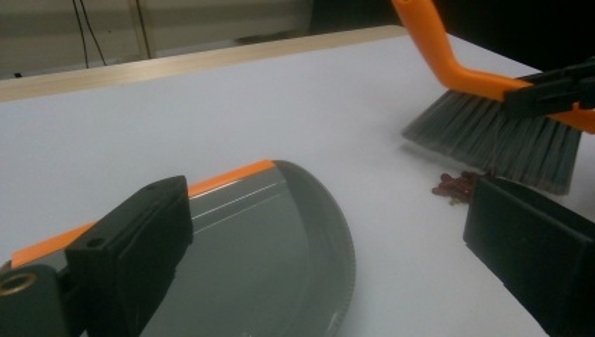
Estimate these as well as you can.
Prompt: For this image, determine the depth of the spot at (80, 58). Answer in millimeters.
Response: 1121 millimeters

Prompt: I'd like the distance from the camera to the spot at (104, 156). Answer in millimeters.
Response: 247 millimeters

Prompt: Measure the straight-line distance from the spot at (80, 58) to the spot at (470, 55). Answer in millimeters.
Response: 1275 millimeters

Prompt: distance from camera to the spot at (190, 274) (millimeters)?
Response: 179 millimeters

Prompt: Check which of the spot at (13, 153) and the spot at (444, 121) is farther from the camera.
Response: the spot at (444, 121)

Prompt: Give the depth of the spot at (152, 106) relative to the camera. Answer in millimeters.
Response: 308 millimeters

Prompt: Work out how far the spot at (470, 55) is from the camera's viewpoint. Answer in millimeters.
Response: 530 millimeters

